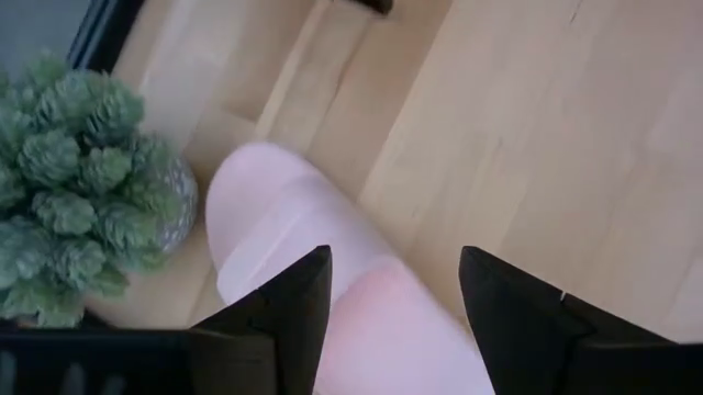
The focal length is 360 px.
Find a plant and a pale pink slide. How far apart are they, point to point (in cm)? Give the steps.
Plant: pixel (89, 203), depth ≈ 16.8 cm
Pale pink slide: pixel (399, 350), depth ≈ 20.1 cm
Gap across the image ≈ 17.3 cm
Depth gap = 20.1 - 16.8 = 3.3 cm
Total distance = √(gap across the image² + depth gap²) = √(17.3² + 3.3²) = 17.6 cm
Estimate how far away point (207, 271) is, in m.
0.259
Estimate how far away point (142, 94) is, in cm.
28.7
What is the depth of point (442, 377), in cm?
19.6
